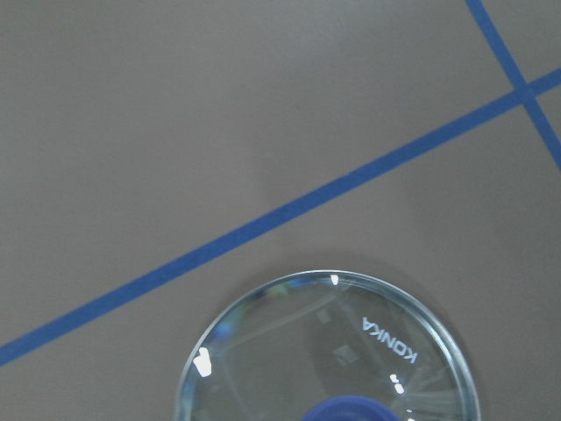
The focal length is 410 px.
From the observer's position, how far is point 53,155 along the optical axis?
24.4 centimetres

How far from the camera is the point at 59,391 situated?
0.232 m

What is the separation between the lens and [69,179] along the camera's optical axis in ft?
0.798

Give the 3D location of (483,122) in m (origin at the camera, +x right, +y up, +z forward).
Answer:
(0.132, 0.058, 0.265)

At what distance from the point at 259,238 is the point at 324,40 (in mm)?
134

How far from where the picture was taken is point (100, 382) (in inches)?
9.22

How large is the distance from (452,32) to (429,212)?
121 mm

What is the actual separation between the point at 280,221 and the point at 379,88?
0.353 feet

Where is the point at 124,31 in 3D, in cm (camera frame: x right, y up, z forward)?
(-9.8, 11.3, 25.4)

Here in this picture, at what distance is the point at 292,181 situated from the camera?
25.2 centimetres

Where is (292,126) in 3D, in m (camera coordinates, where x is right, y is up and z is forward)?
(0.007, 0.054, 0.256)

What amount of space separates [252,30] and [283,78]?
0.037 m

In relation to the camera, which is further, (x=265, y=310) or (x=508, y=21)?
(x=508, y=21)

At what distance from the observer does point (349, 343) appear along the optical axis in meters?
0.246

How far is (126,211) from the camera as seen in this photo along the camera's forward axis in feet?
0.800

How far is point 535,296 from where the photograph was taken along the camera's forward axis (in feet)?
0.840

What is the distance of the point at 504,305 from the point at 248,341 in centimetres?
16.1

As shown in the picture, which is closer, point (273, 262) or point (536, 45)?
point (273, 262)

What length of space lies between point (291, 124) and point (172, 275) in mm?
118

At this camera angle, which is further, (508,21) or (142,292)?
(508,21)

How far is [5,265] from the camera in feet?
0.776
